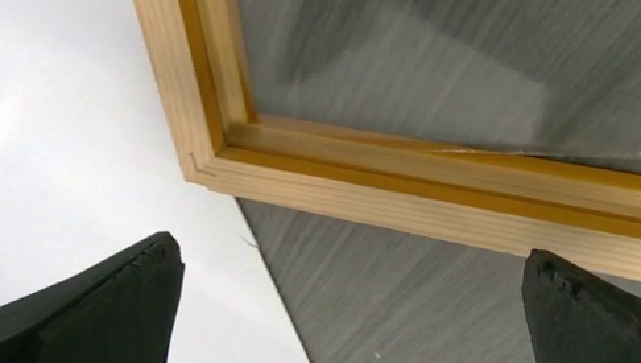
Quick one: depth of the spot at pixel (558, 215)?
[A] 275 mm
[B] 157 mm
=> B
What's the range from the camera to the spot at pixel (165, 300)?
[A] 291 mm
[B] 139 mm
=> B
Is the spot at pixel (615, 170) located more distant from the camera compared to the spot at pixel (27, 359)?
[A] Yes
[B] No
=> A
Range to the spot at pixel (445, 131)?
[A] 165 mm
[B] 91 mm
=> A
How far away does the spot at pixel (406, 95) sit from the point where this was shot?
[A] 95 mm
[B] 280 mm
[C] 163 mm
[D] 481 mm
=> C
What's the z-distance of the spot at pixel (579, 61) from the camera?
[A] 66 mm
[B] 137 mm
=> B
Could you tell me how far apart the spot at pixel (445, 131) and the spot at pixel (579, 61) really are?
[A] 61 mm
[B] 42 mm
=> B
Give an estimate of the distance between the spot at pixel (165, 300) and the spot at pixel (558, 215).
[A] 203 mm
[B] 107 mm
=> B
